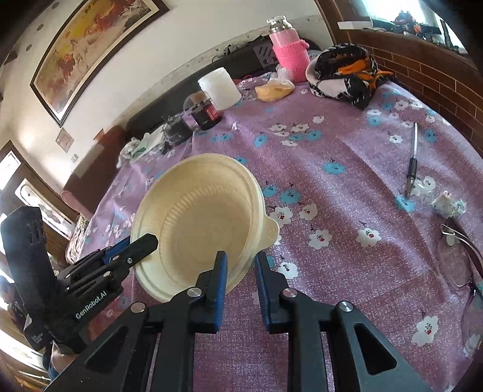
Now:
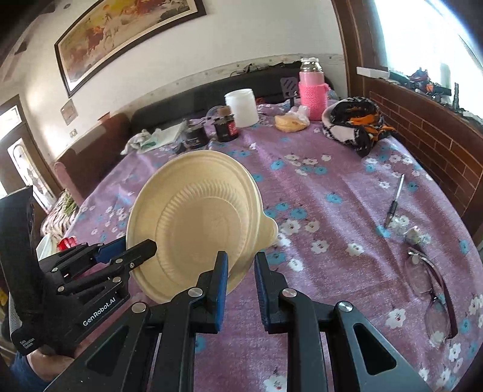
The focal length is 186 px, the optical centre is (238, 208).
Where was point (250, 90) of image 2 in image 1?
[222, 69]
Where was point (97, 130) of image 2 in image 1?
[95, 149]
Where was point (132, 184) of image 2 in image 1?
[126, 196]
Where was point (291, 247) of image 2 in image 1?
[282, 245]
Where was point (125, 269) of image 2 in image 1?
moved
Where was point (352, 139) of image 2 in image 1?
[345, 91]
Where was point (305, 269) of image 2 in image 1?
[302, 274]
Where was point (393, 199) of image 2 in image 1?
[410, 155]
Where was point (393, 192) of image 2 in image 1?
[409, 146]
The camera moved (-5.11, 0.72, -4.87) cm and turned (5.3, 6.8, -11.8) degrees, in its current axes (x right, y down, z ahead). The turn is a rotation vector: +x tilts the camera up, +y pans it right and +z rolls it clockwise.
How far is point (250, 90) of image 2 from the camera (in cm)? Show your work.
In image 1: (222, 69)
Lens distortion: too large to triangulate
Estimated depth ≈ 46.1 cm
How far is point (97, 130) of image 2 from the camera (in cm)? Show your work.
In image 1: (95, 149)
Lens distortion: too large to triangulate
Estimated depth ≈ 120.8 cm
